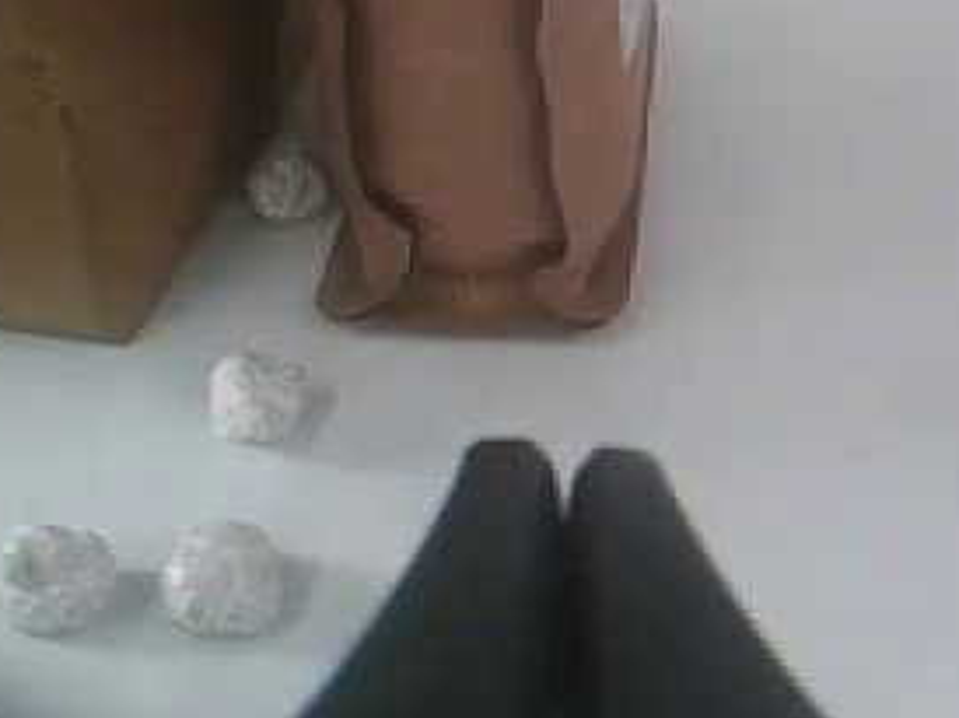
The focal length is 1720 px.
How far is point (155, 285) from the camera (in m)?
0.39
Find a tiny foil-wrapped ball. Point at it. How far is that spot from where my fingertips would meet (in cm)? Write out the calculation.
Where the fingertips would meet: pixel (551, 568), depth ≈ 12.0 cm
Tiny foil-wrapped ball: pixel (225, 572), depth ≈ 30.9 cm
Ahead = object depth − fingertip depth = 30.9 − 12.0 = 18.9 cm
Right of the fingertips ≈ -5.9 cm
Down from the fingertips ≈ 5.1 cm
Straight-line distance = √(ahead² + right² + down²) = √(18.9² + (-5.9)² + 5.1²) = 20.4 cm
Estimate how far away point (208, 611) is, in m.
0.31
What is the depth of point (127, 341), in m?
0.38
